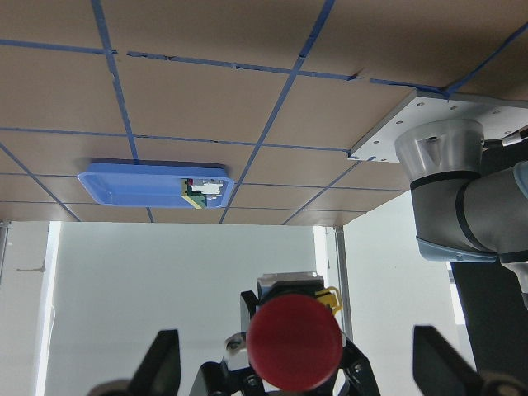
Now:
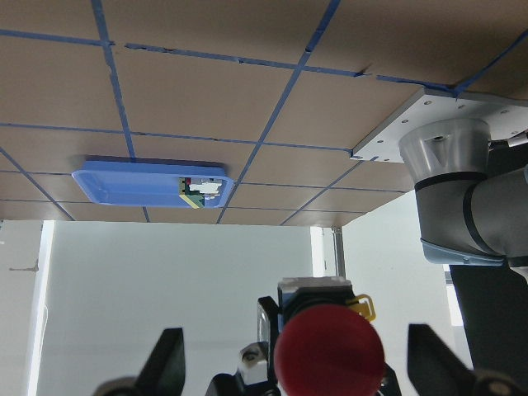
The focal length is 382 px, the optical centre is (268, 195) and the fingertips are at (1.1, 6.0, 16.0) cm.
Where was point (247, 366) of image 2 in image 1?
[230, 354]
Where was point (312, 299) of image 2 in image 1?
[284, 291]
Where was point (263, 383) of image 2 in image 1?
[245, 369]
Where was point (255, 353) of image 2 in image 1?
[238, 342]
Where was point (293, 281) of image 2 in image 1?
[272, 276]
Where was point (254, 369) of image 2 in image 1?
[237, 356]
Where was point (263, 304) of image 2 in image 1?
[245, 297]
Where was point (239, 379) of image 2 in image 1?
[224, 366]
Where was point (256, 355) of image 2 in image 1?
[239, 343]
